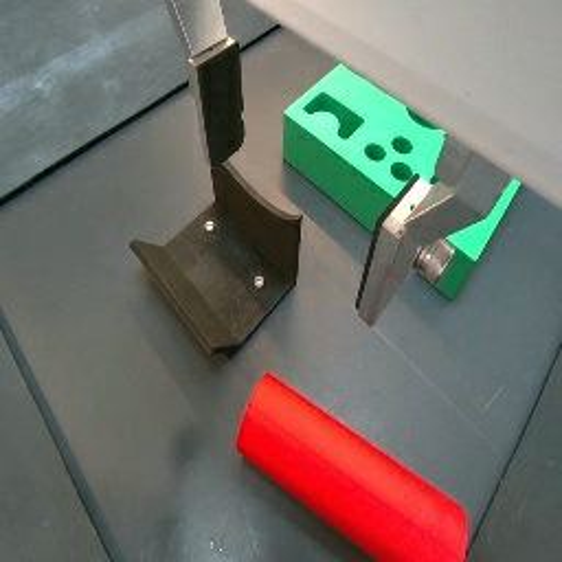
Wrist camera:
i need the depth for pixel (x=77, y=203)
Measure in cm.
39.0 cm
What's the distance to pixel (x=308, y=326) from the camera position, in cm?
32.4 cm
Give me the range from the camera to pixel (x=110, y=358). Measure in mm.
307 mm
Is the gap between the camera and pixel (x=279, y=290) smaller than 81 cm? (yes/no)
yes
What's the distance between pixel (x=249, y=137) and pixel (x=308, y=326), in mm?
218 mm
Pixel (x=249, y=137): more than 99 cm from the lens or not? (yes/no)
no
